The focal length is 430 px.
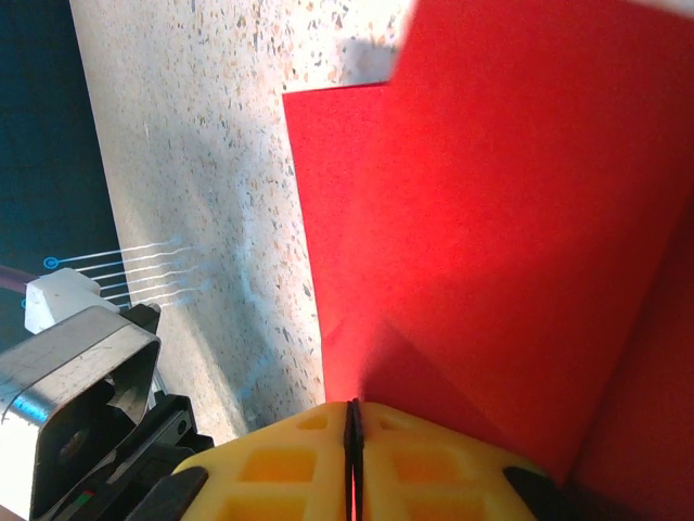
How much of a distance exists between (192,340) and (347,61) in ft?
0.80

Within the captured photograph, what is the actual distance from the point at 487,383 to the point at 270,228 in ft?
0.28

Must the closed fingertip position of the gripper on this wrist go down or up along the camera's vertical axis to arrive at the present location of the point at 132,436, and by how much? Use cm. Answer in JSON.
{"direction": "down", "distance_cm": 3.4}

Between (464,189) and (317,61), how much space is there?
50 mm

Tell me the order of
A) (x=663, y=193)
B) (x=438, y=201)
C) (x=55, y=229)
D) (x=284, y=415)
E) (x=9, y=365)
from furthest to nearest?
(x=55, y=229)
(x=284, y=415)
(x=9, y=365)
(x=438, y=201)
(x=663, y=193)

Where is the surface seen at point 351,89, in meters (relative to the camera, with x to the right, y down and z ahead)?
(0.001, -0.032, 0.078)

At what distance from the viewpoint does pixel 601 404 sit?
5.5cm

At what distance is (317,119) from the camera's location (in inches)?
3.51

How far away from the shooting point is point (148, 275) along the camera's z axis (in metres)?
0.41

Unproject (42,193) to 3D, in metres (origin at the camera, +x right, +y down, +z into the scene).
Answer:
(-0.410, -0.095, 0.564)

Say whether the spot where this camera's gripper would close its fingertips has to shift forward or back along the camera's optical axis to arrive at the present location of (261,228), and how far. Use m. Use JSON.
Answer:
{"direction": "forward", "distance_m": 0.044}

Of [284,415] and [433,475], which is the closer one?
[433,475]

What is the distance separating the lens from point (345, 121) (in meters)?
0.08

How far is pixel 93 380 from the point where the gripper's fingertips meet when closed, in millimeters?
66

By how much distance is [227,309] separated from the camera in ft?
0.63

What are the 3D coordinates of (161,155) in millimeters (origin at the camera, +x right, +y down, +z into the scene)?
(-108, -63, 243)

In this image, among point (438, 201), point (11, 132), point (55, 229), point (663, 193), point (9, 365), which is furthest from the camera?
point (55, 229)

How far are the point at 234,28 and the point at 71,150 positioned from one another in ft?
1.84

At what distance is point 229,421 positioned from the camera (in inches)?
9.53

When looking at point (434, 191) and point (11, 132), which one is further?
point (11, 132)

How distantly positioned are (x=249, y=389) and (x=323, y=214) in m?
0.12

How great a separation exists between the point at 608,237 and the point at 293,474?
5.9cm

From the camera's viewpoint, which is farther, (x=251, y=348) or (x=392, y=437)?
(x=251, y=348)

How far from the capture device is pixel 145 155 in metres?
0.28

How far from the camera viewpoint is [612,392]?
0.05 m

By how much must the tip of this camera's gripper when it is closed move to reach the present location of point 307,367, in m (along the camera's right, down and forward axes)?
(-0.014, -0.003, 0.037)

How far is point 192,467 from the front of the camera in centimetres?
6.3
